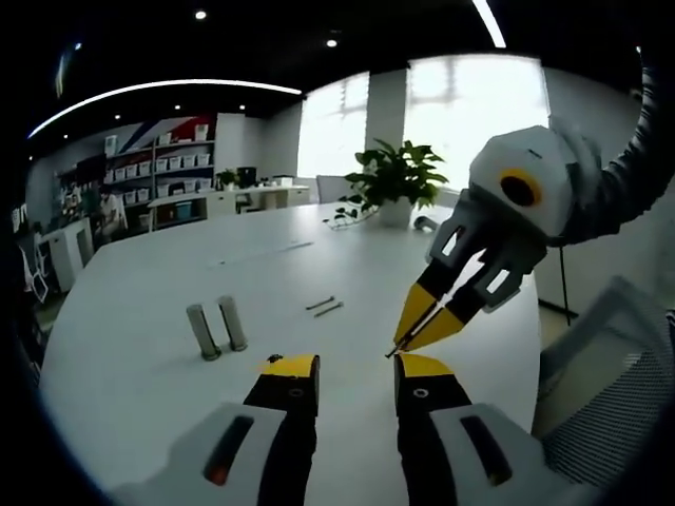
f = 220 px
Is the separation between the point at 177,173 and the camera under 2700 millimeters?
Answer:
No
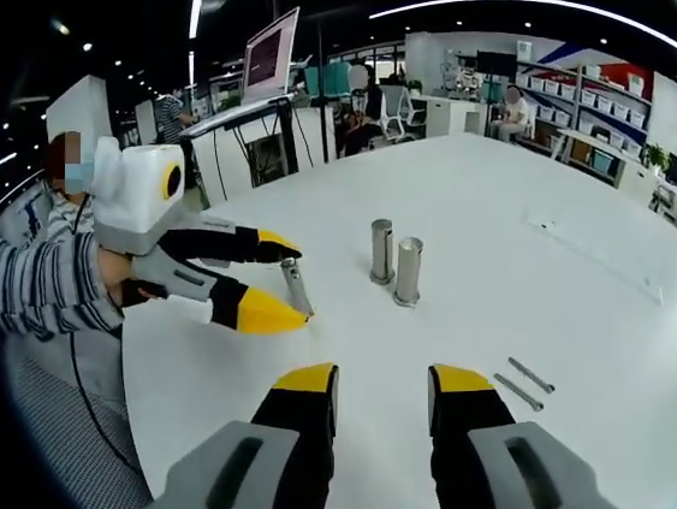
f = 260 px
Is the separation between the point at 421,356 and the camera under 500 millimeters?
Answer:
Yes
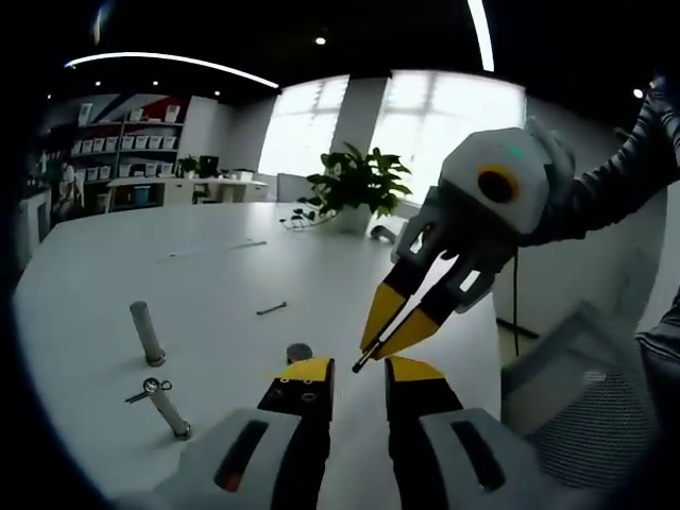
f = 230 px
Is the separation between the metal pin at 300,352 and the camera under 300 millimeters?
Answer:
Yes
